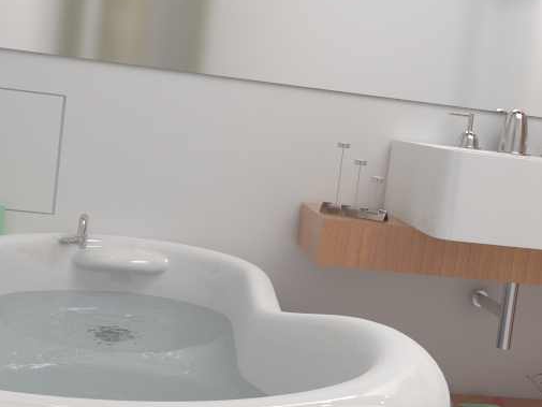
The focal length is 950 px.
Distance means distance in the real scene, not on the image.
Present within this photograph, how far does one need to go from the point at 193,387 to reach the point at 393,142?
121cm

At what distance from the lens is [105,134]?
2.69m

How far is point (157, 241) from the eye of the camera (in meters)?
2.65

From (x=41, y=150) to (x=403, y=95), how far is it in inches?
41.0

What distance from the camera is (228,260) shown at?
98.7 inches

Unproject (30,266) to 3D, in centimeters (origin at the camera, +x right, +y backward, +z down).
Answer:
(-62, -249, 16)

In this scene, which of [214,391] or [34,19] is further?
[34,19]

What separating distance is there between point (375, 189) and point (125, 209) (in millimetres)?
728

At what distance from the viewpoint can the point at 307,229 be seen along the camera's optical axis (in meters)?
2.65

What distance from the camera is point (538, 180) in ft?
7.54

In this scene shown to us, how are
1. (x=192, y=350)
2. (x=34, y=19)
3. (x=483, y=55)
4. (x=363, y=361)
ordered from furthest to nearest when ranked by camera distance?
(x=483, y=55) → (x=34, y=19) → (x=192, y=350) → (x=363, y=361)

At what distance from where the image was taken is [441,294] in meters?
2.87

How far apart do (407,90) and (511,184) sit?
597 millimetres

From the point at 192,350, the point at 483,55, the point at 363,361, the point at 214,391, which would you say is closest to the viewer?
the point at 363,361

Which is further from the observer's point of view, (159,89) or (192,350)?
(159,89)

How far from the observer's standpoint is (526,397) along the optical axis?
2.95 m

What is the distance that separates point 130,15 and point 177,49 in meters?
0.16

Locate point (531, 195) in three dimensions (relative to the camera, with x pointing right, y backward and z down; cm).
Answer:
(64, -230, -2)

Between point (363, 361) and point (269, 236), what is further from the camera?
point (269, 236)

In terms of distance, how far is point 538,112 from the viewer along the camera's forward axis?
2839 mm

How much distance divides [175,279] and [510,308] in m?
0.93

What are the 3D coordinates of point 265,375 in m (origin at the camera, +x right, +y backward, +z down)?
(-0.01, -1.81, 0.33)

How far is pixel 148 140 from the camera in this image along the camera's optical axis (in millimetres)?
2708
